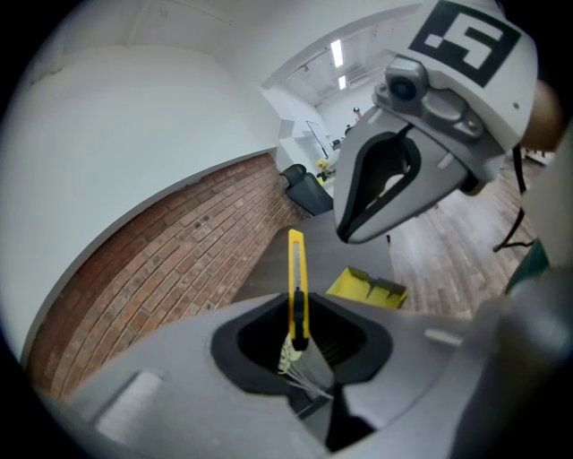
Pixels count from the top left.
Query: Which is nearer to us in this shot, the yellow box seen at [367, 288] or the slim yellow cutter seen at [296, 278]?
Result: The slim yellow cutter.
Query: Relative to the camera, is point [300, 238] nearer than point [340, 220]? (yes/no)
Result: No.
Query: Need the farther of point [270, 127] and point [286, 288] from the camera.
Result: Point [270, 127].
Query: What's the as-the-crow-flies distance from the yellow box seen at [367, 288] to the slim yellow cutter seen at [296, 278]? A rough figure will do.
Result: 349 millimeters.
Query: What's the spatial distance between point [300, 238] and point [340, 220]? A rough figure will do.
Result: 48 millimeters.
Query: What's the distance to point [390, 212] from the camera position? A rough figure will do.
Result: 80 millimeters.
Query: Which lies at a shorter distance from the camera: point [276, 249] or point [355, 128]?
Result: Point [355, 128].
